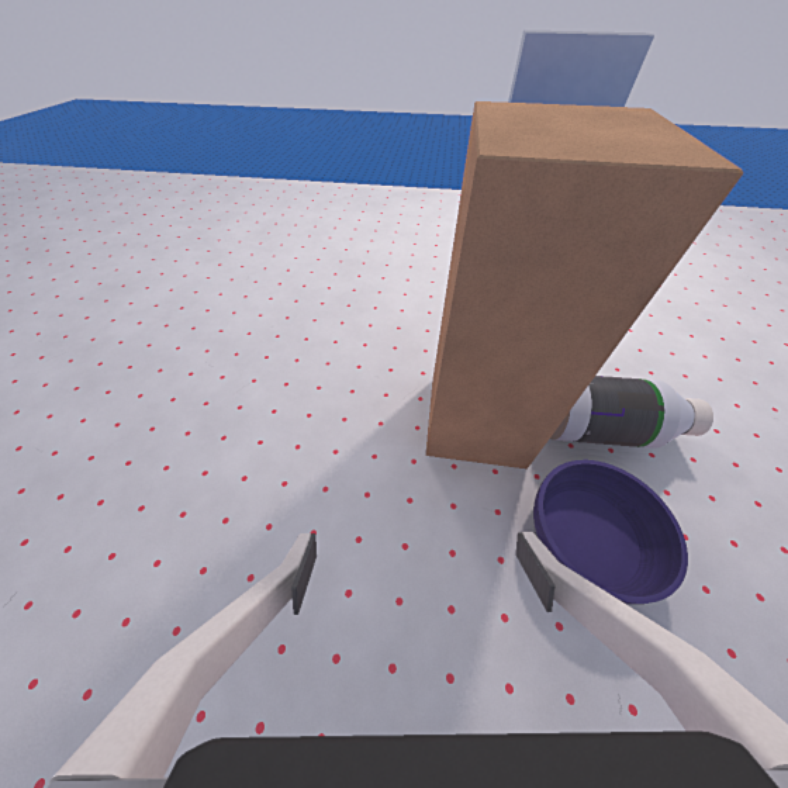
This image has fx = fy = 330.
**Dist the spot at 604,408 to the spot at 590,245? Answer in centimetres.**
16cm

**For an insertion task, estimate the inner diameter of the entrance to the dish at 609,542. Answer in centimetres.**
8cm

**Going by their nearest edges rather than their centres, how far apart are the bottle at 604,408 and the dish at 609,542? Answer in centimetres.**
2cm

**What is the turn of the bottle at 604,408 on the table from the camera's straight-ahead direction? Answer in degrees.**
85 deg

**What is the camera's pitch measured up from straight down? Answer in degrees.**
39 deg

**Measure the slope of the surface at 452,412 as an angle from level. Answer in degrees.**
90 deg

